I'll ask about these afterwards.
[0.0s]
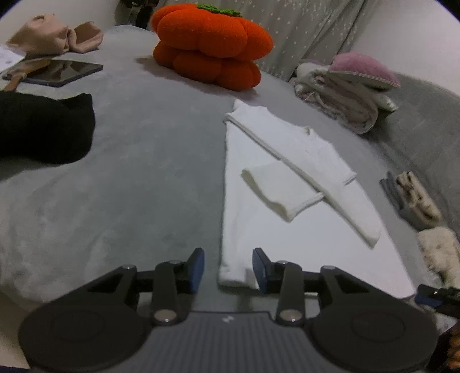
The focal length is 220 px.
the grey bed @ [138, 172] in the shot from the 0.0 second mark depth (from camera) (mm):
206
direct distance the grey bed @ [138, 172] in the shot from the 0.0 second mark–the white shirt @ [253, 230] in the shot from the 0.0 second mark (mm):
131
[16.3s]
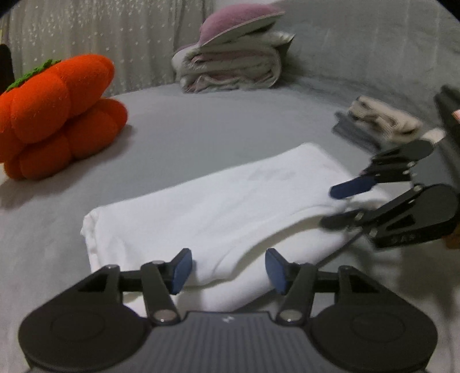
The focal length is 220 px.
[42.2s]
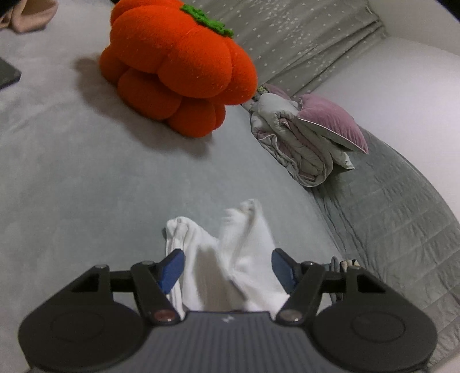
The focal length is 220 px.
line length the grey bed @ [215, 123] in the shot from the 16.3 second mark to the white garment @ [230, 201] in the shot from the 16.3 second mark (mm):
355
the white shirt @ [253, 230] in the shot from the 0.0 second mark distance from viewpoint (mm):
214
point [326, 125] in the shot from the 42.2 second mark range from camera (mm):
938
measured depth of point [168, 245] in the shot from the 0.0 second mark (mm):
165
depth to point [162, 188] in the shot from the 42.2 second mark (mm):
312
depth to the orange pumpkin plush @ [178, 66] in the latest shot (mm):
285
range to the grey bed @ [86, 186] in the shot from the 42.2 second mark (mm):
206
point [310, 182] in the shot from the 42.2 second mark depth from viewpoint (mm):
1179
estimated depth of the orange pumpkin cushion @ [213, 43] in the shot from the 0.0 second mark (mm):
423
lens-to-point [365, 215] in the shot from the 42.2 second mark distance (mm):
969
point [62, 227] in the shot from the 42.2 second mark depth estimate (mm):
158
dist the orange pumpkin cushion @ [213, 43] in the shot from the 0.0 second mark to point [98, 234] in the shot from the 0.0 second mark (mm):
506
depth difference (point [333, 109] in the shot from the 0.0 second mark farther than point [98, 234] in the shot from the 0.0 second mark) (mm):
893
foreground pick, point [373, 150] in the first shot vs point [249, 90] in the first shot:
point [249, 90] in the first shot
